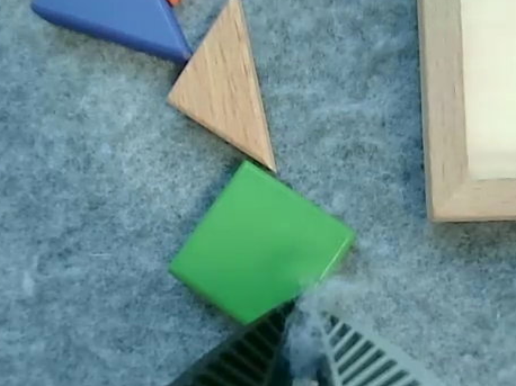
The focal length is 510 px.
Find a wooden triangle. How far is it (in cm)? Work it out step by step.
Pixel: (227, 84)
Endpoints: (168, 100), (257, 81)
Span in pixels = sqrt((257 - 168)^2 + (100 - 81)^2) = 91 px
Physical span: about 2.4 cm
Depth = focal length * physical span / span in pixels = 510 * 2.4 / 91 = 13.5 cm
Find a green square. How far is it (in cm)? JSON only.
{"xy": [260, 253], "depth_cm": 12.9}
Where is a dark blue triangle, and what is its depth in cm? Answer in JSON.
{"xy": [113, 5], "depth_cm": 13.7}
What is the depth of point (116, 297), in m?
0.140
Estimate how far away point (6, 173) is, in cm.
14.5
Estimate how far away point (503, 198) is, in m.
0.127
